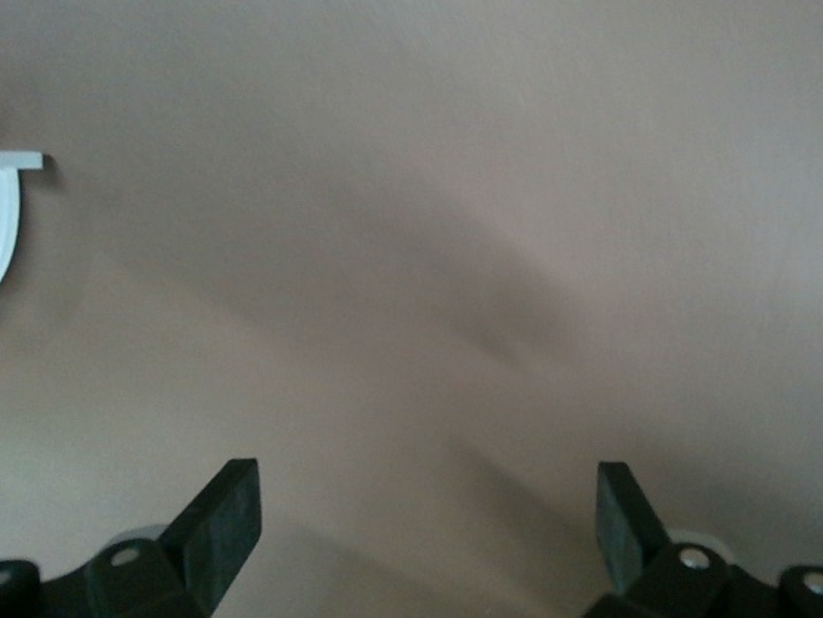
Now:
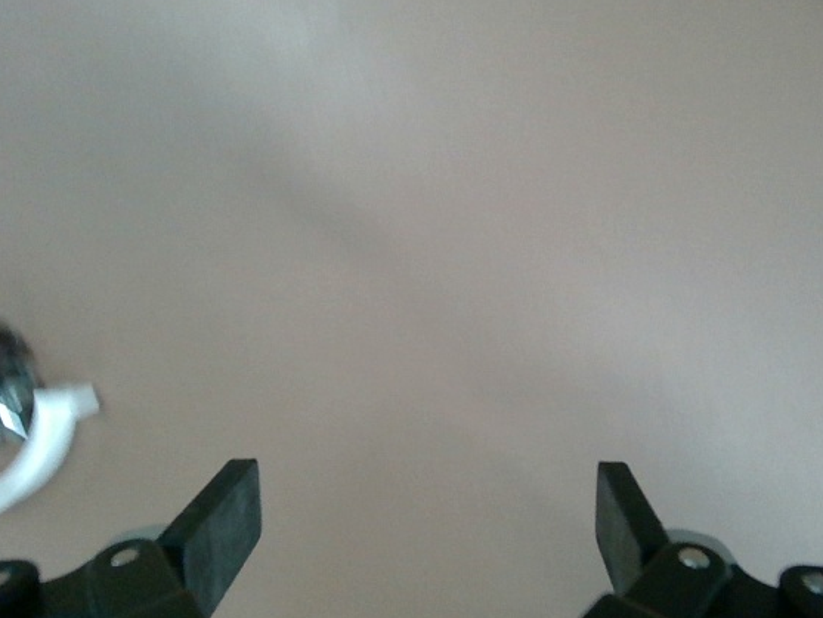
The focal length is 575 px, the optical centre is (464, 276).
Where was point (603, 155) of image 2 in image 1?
out of view
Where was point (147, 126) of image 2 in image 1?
out of view
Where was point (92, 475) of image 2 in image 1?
[58, 289]
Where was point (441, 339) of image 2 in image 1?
out of view
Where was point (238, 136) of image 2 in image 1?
out of view
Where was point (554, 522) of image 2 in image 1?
out of view
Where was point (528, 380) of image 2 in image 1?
[811, 75]
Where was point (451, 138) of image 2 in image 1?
out of view
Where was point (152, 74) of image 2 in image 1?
out of view
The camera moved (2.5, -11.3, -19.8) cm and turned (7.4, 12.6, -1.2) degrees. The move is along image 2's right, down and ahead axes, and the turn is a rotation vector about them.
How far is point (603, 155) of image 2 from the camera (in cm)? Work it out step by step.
Match in image 1: out of view, so can't triangulate
Depth by eye: about 39.8 cm
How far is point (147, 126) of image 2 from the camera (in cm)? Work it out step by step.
Match in image 1: out of view, so can't triangulate
Depth by eye: about 39.6 cm
